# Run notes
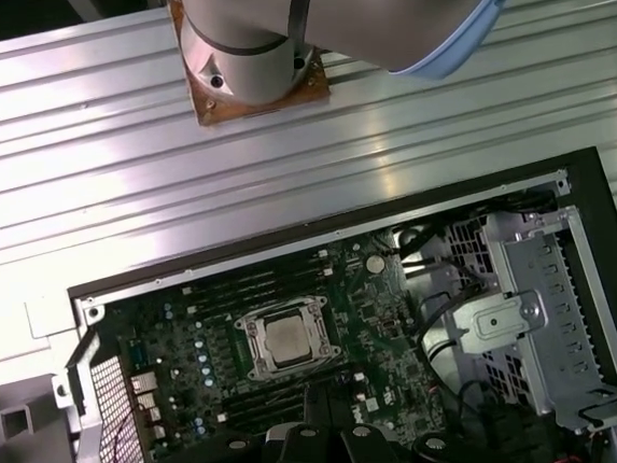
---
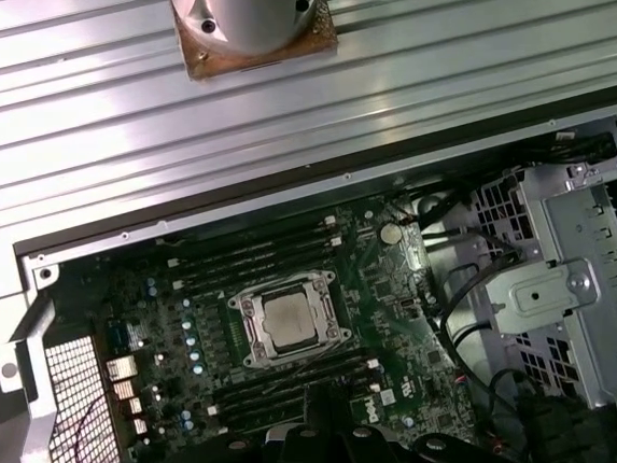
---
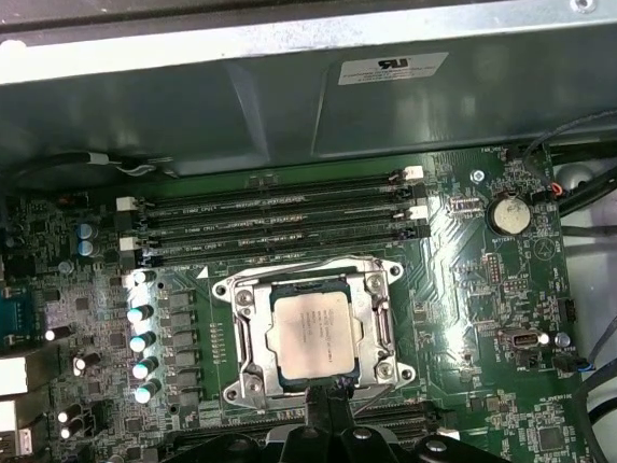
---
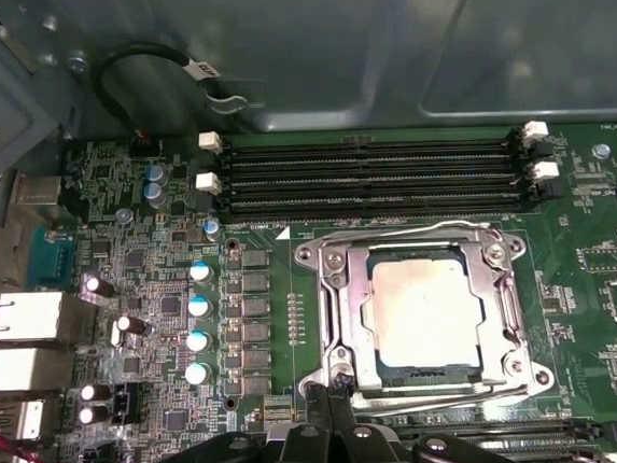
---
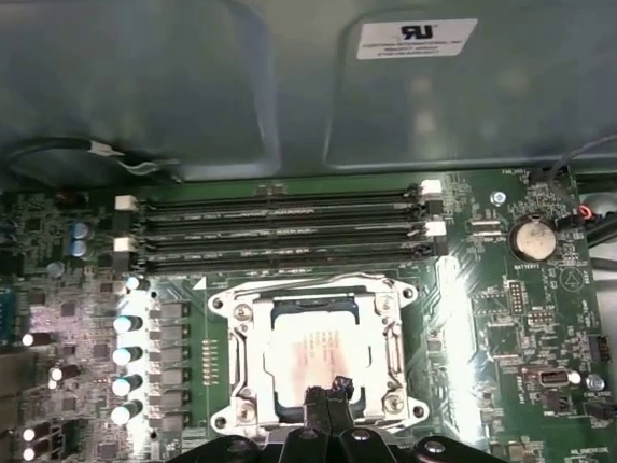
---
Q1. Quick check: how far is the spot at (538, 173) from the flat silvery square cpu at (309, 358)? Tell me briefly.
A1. Around 15.2 centimetres, point to point.

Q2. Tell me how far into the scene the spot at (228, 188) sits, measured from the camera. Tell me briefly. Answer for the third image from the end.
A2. About 23.4 centimetres from the camera.

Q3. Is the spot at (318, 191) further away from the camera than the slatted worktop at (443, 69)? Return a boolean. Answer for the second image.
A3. false

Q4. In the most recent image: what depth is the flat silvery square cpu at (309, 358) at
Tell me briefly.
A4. Around 20.1 centimetres.

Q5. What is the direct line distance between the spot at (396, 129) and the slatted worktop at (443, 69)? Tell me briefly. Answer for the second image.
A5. Roughly 8.6 centimetres.

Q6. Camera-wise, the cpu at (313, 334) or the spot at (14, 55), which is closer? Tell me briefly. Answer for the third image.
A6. Going with the spot at (14, 55).

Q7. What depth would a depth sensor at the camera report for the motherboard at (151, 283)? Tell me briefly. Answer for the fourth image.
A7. Roughly 18.5 centimetres.

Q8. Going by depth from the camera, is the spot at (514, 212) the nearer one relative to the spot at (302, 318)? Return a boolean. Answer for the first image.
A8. true

